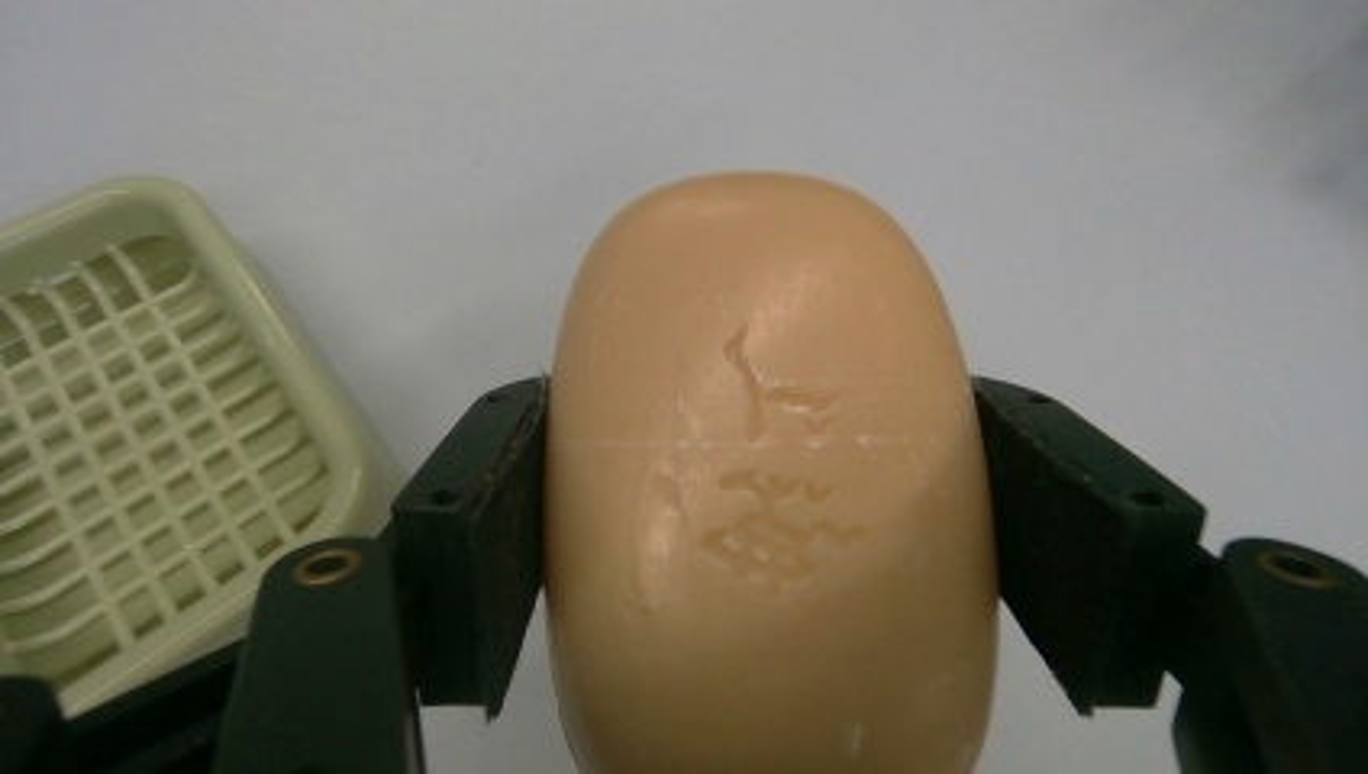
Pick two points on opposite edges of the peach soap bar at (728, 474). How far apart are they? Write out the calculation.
Real span ≈ 5.3 cm
Endpoints: (546, 474), (985, 474)
Span in the image = 985 − 546 = 439 px
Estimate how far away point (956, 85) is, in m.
0.251
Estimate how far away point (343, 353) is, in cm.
19.1
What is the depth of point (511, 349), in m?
0.194
